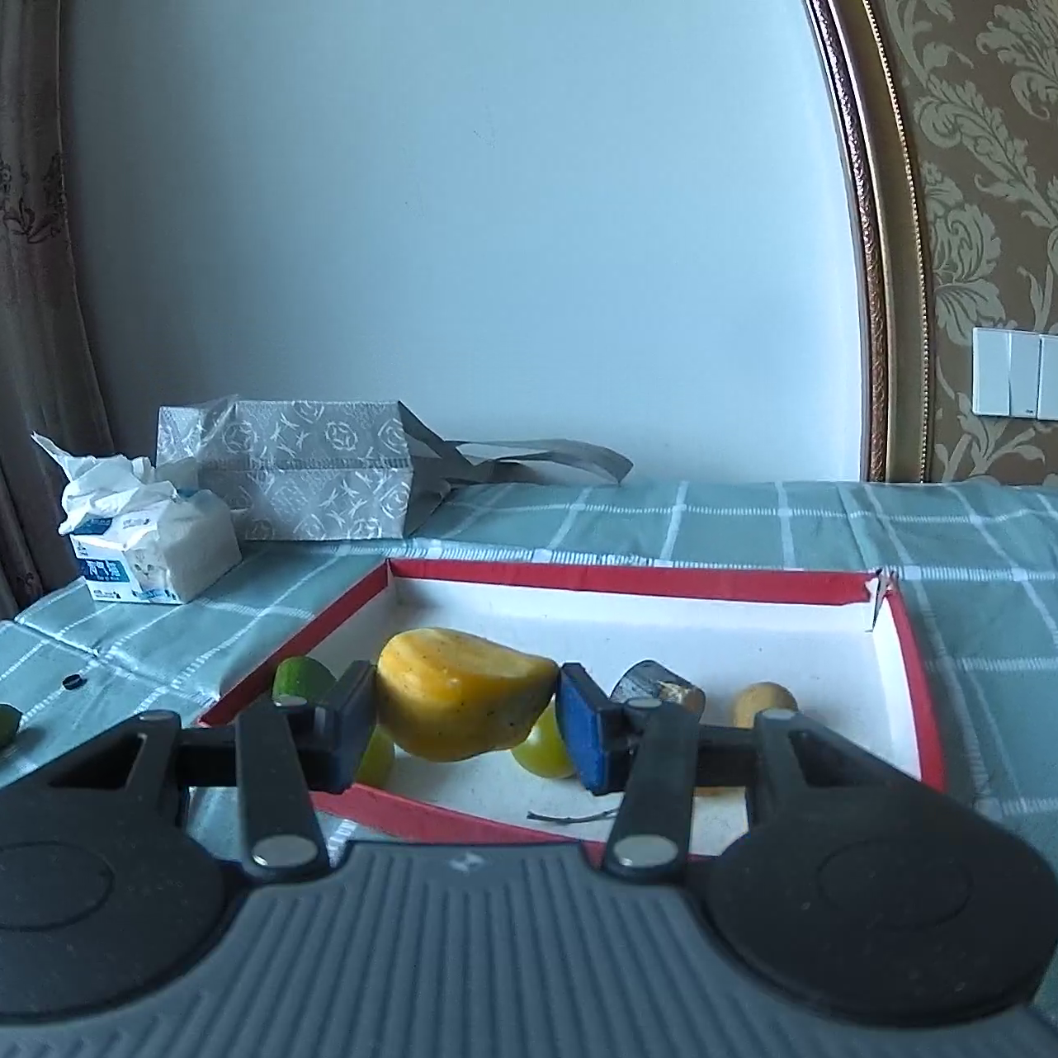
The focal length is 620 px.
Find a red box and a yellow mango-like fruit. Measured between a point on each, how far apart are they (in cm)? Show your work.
Red box: pixel (909, 661), depth ≈ 22.2 cm
Yellow mango-like fruit: pixel (461, 694), depth ≈ 12.5 cm
Gap across the image ≈ 20.6 cm
Depth gap = 22.2 - 12.5 = 9.7 cm
Total distance = sqrt(gap across the image^2 + depth gap^2) = sqrt(20.6^2 + 9.7^2) = 22.8 cm
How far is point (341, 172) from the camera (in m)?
0.73
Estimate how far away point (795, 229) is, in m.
0.55
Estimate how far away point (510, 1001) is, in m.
0.04
